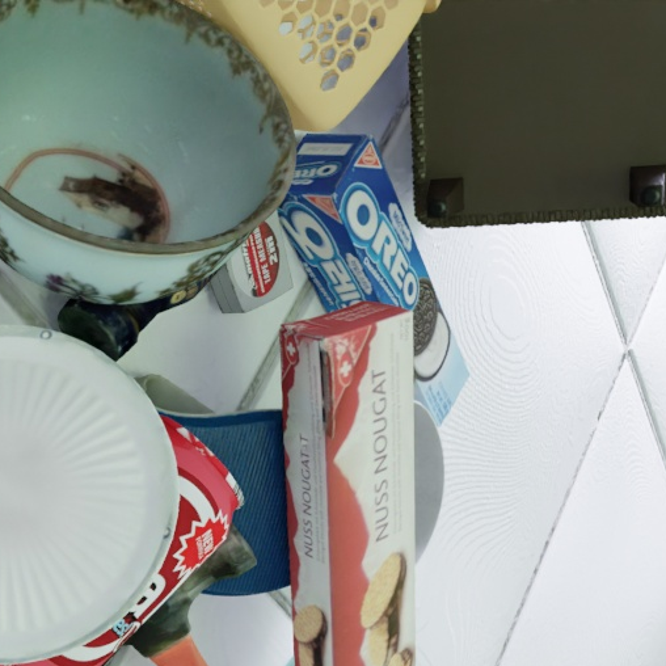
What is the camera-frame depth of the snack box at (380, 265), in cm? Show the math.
Edges: (319, 133), (437, 423)
Physical size parallel to the image plane: about 21.1 cm
Apparent size = sqrt((437 - 319)^2 + (423 - 133)^2) = 313 px
Focal length: about 1200 px
Distance = focal length * physical size / apparent size = 1200 * 21.1 / 313 = 80.9 cm
